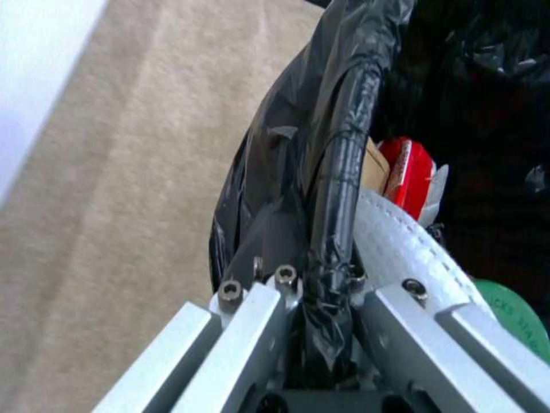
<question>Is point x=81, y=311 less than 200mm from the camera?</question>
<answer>No.</answer>
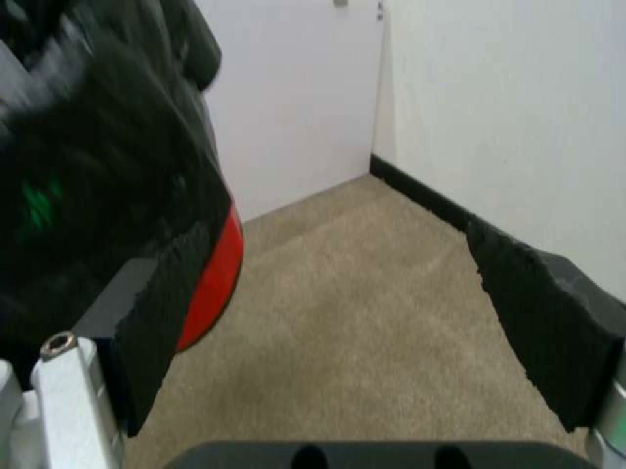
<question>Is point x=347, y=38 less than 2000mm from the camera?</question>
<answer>Yes.</answer>
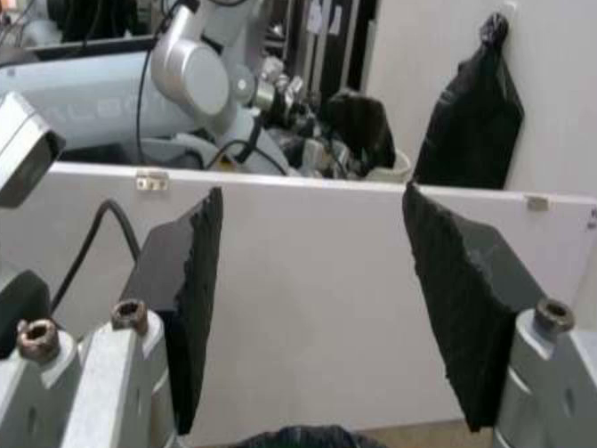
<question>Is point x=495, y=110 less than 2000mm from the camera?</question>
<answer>Yes.</answer>
